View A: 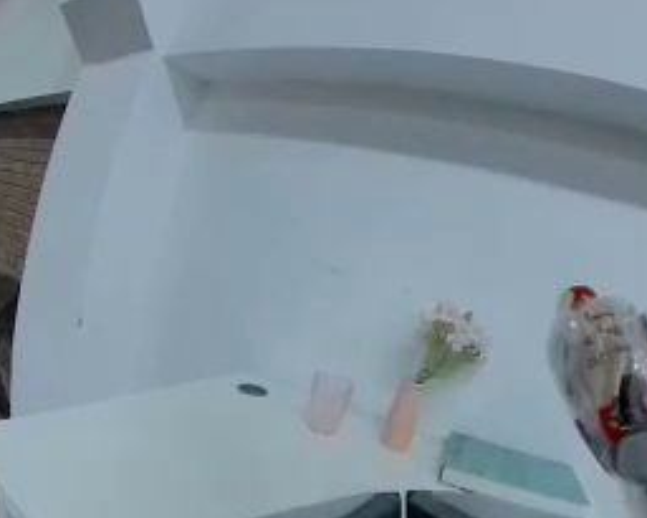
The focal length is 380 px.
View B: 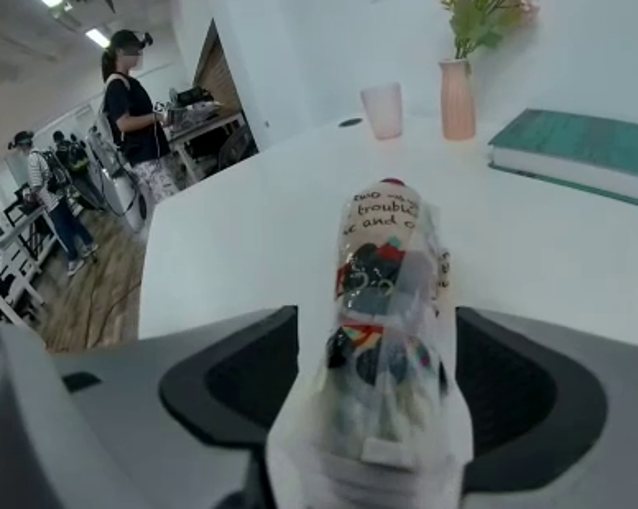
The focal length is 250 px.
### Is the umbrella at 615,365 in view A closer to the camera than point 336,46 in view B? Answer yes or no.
Yes

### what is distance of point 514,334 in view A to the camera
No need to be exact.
66cm

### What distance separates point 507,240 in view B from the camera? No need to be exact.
18cm

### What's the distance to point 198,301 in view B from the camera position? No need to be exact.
26cm

